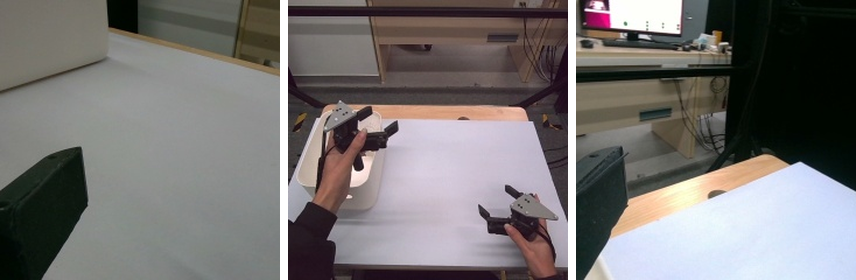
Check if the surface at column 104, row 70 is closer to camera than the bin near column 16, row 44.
no
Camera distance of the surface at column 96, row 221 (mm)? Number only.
181
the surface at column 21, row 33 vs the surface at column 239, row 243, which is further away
surface at column 21, row 33
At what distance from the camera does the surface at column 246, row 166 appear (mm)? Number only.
216
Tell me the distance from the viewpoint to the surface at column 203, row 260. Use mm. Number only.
150
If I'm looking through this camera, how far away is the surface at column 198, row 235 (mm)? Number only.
165
